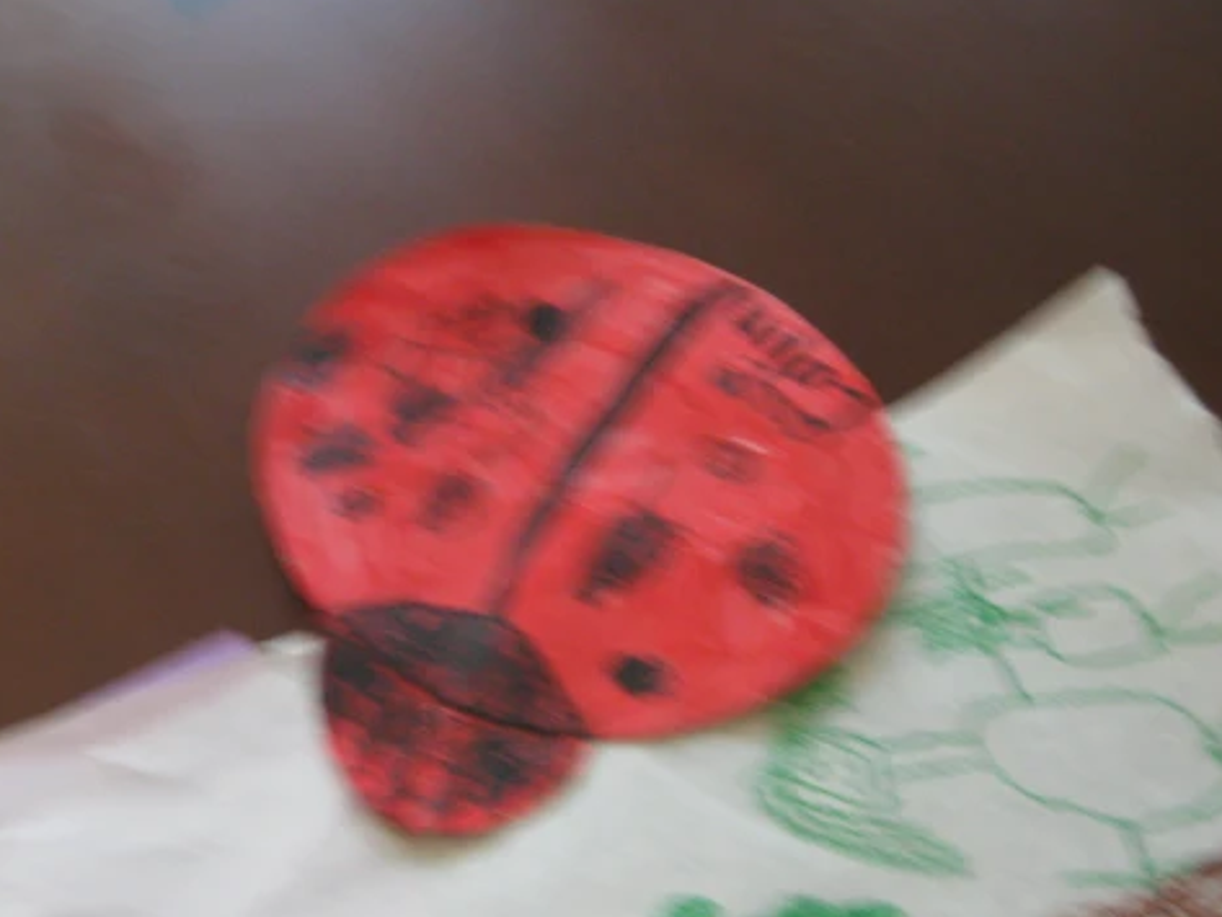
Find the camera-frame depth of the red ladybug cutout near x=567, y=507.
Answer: 45.8 centimeters.
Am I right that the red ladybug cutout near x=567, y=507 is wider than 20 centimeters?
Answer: No.
